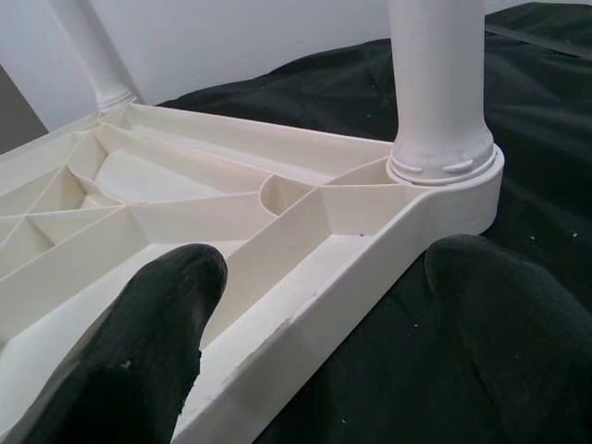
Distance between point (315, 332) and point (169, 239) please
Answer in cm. Roughly 13.4 centimeters
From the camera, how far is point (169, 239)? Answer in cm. Roughly 23.5 centimeters
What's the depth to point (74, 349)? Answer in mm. Roughly 61 millimeters
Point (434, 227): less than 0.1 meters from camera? No
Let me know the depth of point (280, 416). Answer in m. Roughly 0.136 meters
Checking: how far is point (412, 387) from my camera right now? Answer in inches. Roughly 5.4 inches
